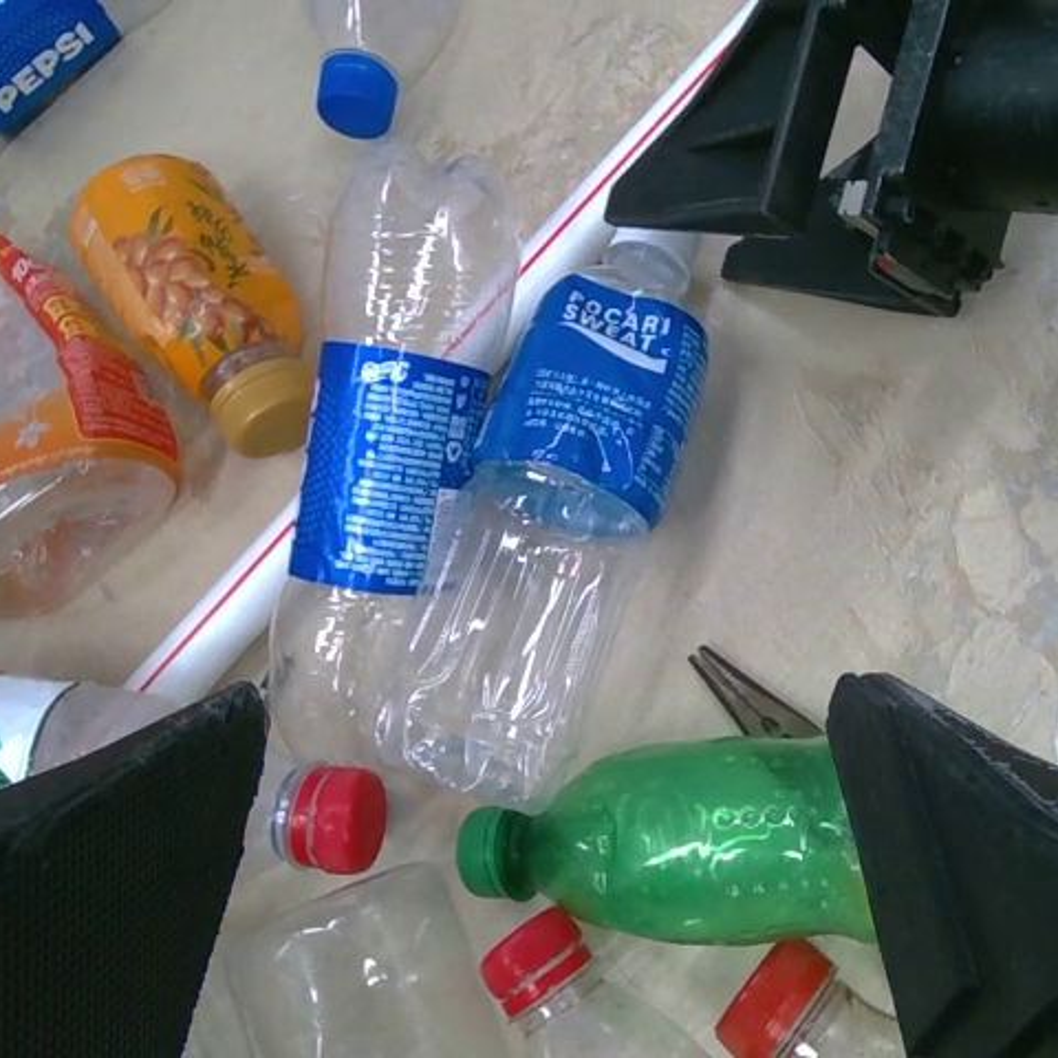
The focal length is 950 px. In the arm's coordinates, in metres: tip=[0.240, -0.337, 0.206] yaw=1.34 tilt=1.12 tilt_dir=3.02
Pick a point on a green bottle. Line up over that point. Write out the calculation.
Green bottle: pixel (686, 847)
Spot straight below the gripper: (692, 743)
Offset right in the image ≈ 0.000 m
Offset up in the image ≈ -0.030 m
Image right, in the arm's axes = (cos(yaw), sin(yaw)) = (cos(1.34), sin(1.34)) = (0.229, 0.973)
Image up, in the arm's axes = (-sin(yaw), cos(yaw)) = (-0.973, 0.229)
Move = offset right × image right + offset up × image up = 0.000 × (0.229, 0.973) + (-0.030) × (-0.973, 0.229) = (0.029, -0.007) m
Goal = tip + move = (0.240, -0.337) + (0.029, -0.007) = (0.269, -0.344) m
Length of the move = √(0.029² + (-0.007)²) = 0.030 m
Lined up before the move (within 0.02 m)? 0.030 ≥ 0.02, so no
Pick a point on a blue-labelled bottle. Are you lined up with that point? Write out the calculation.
Blue-labelled bottle: pixel (532, 574)
Spot straight below the gripper: (692, 743)
Offset right in the image ≈ -0.048 m
Offset up in the image ≈ 0.052 m
Image right, in the arm's axes = (cos(yaw), sin(yaw)) = (cos(1.34), sin(1.34)) = (0.229, 0.973)
Image up, in the arm's axes = (-sin(yaw), cos(yaw)) = (-0.973, 0.229)
Move = offset right × image right + offset up × image up = -0.048 × (0.229, 0.973) + 0.052 × (-0.973, 0.229) = (-0.062, -0.035) m
Goal = tip + move = (0.240, -0.337) + (-0.062, -0.035) = (0.178, -0.372) m
Length of the move = √((-0.062)² + (-0.035)²) = 0.071 m
Lined up (within 0.02 m)? 0.071 ≥ 0.02, so no
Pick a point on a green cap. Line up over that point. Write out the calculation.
Green cap: pixel (492, 825)
Spot straight below the gripper: (692, 743)
Offset right in the image ≈ -0.067 m
Offset up in the image ≈ -0.025 m
Image right, in the arm's axes = (cos(yaw), sin(yaw)) = (cos(1.34), sin(1.34)) = (0.229, 0.973)
Image up, in the arm's axes = (-sin(yaw), cos(yaw)) = (-0.973, 0.229)
Move = offset right × image right + offset up × image up = -0.067 × (0.229, 0.973) + (-0.025) × (-0.973, 0.229) = (0.009, -0.071) m
Goal = tip + move = (0.240, -0.337) + (0.009, -0.071) = (0.249, -0.408) m
Length of the move = √(0.009² + (-0.071)²) = 0.072 m
Lined up before the move (within 0.02 m)? 0.072 ≥ 0.02, so no
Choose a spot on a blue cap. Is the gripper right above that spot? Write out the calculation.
Blue cap: pixel (355, 98)
Spot straight below the gripper: (692, 743)
Offset right in the image ≈ -0.126 m
Offset up in the image ≈ 0.245 m
Image right, in the arm's axes = (cos(yaw), sin(yaw)) = (cos(1.34), sin(1.34)) = (0.229, 0.973)
Image up, in the arm's axes = (-sin(yaw), cos(yaw)) = (-0.973, 0.229)
Move = offset right × image right + offset up × image up = -0.126 × (0.229, 0.973) + 0.245 × (-0.973, 0.229) = (-0.267, -0.066) m
Goal = tip + move = (0.240, -0.337) + (-0.267, -0.066) = (-0.027, -0.403) m
Length of the move = √((-0.267)² + (-0.066)²) = 0.275 m
Lined up (within 0.02 m)? 0.275 ≥ 0.02, so no
